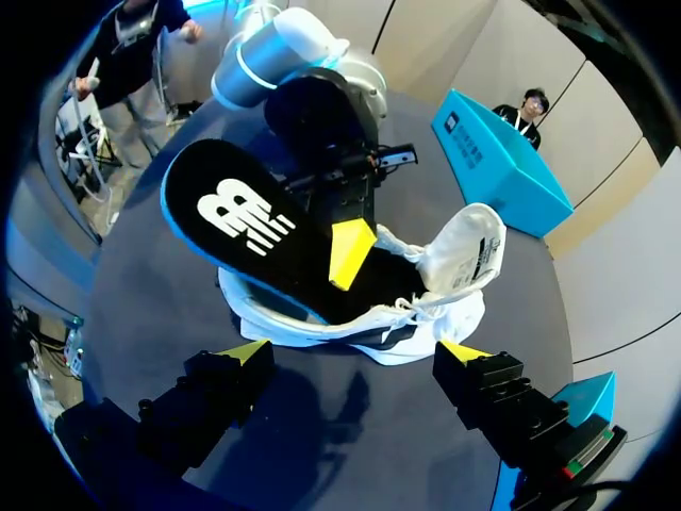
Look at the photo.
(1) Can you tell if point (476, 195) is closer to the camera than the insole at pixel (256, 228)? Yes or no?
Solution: No
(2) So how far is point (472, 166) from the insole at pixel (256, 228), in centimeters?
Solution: 45.3
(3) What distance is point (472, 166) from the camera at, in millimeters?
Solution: 390
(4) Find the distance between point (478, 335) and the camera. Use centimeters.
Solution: 28.2
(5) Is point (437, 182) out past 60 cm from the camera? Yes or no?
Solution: No
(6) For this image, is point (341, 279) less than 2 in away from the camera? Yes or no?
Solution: No
